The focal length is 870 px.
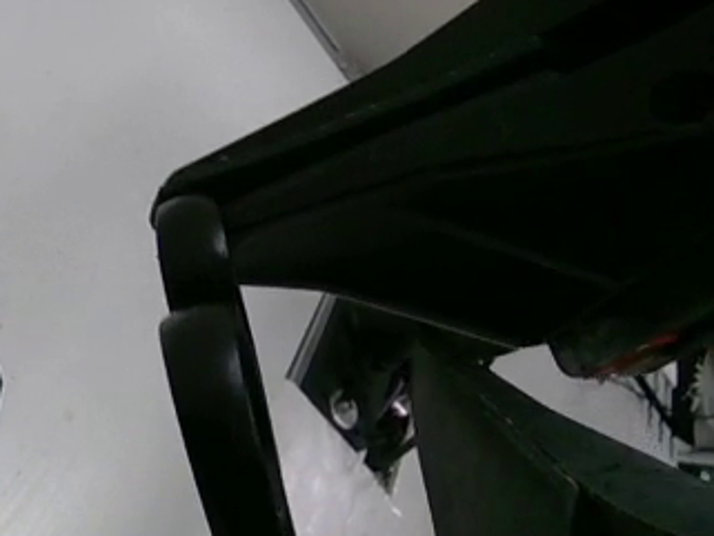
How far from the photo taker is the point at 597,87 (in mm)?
135

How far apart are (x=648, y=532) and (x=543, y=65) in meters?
0.087

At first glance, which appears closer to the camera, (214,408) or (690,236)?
(214,408)

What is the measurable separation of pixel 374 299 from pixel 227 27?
0.560 m

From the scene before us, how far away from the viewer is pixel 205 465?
0.387 feet

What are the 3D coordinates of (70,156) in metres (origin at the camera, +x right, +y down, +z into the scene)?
(-0.171, -0.066, 0.501)

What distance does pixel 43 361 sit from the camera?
44.0 centimetres

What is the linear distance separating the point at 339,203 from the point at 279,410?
446 millimetres

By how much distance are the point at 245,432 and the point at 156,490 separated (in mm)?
385

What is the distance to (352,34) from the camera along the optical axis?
2.821 feet

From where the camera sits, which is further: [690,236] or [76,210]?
[76,210]

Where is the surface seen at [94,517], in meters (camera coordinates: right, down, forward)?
(-0.136, 0.129, 0.437)

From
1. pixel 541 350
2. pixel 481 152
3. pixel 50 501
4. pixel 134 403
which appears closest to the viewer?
pixel 481 152

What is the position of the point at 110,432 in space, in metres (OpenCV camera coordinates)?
(-0.134, 0.090, 0.461)

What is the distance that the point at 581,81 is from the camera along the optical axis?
0.136 metres

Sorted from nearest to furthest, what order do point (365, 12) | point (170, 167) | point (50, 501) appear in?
point (50, 501) → point (170, 167) → point (365, 12)

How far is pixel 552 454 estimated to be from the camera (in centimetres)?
9.6

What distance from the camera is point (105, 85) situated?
0.544 m

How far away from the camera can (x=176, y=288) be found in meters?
0.133

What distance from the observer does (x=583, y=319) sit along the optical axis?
0.177 meters

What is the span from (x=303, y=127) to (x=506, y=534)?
0.072 meters
